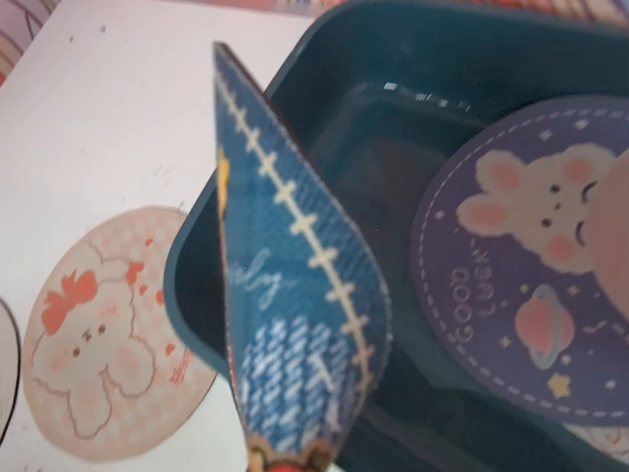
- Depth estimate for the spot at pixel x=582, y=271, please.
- I'd say 25.8 centimeters.
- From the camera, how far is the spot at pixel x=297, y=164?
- Around 7.3 centimeters.
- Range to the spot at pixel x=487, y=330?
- Depth: 26.1 centimeters.
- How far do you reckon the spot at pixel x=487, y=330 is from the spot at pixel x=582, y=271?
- Around 6.0 centimeters, point to point.
